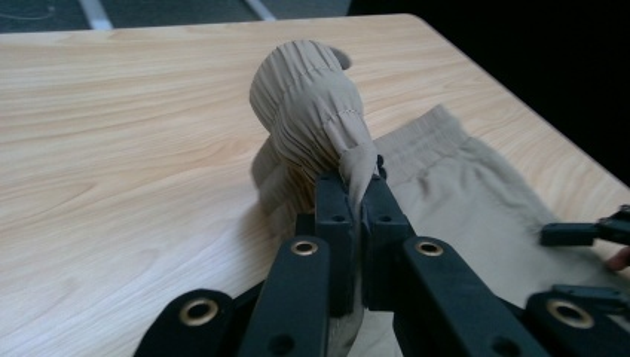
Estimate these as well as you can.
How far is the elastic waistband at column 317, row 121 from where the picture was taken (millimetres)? 115 millimetres
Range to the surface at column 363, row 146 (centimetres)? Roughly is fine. 11 centimetres
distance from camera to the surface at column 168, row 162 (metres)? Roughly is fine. 0.24 metres
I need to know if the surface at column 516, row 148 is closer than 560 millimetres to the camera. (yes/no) Yes
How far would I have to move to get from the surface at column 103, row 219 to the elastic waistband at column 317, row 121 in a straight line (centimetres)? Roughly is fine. 17 centimetres
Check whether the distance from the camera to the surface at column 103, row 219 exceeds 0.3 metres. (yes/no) No
